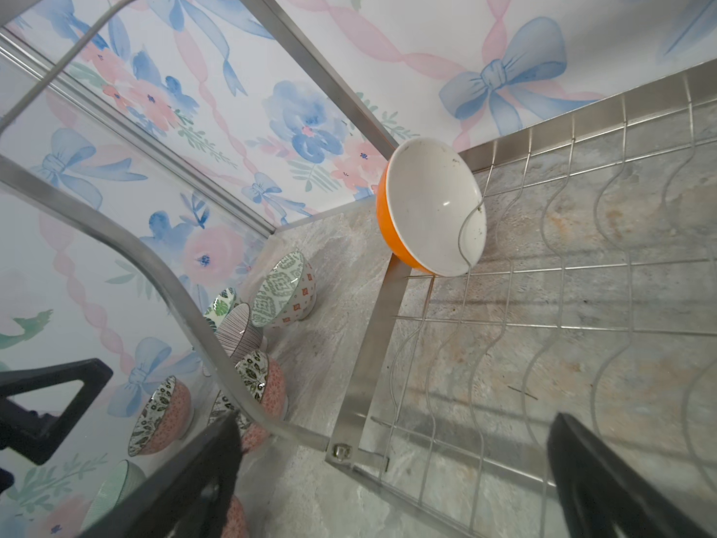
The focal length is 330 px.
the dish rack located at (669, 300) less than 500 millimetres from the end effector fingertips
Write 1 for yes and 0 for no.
1

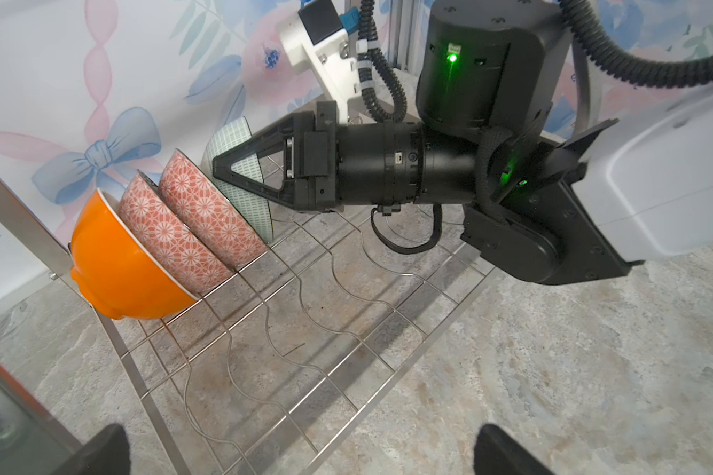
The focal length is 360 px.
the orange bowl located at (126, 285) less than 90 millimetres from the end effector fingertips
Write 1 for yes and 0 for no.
0

